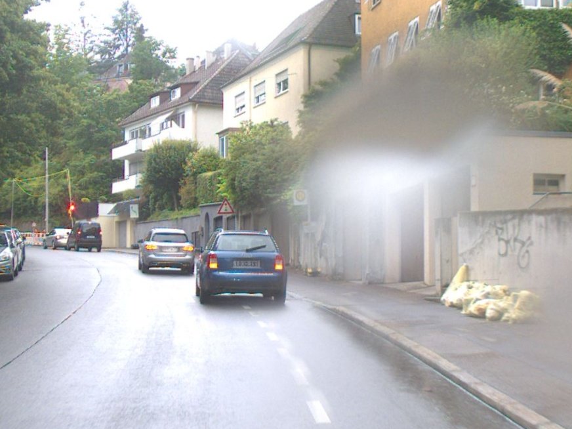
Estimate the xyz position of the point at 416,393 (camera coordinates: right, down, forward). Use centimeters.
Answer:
(119, 155, 962)

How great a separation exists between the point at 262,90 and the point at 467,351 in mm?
55074

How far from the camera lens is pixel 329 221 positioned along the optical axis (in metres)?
33.0

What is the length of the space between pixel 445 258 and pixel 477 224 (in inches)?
89.8

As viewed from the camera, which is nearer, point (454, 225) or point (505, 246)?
point (505, 246)

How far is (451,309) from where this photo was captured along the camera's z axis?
57.3ft

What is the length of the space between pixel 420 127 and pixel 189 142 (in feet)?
138

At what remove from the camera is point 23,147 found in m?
47.0

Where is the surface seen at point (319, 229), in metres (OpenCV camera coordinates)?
(1.09, 0.46, 33.80)

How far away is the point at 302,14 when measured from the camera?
7129 cm

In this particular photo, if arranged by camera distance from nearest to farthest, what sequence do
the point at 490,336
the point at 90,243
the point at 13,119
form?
1. the point at 490,336
2. the point at 13,119
3. the point at 90,243

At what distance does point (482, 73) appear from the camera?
28.5 metres

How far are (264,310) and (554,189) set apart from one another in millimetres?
6726

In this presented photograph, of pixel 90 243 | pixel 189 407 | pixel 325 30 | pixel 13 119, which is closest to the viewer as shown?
pixel 189 407

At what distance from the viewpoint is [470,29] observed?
33.6 meters

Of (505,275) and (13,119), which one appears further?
(13,119)

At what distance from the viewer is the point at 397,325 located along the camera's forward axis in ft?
49.4

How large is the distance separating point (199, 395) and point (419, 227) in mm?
17313

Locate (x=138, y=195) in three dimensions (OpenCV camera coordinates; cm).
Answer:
(-1014, -128, 7269)

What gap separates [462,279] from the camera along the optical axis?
19.0m

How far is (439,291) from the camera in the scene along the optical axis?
20914 mm

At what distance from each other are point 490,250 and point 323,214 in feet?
52.8

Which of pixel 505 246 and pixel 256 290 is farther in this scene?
pixel 256 290
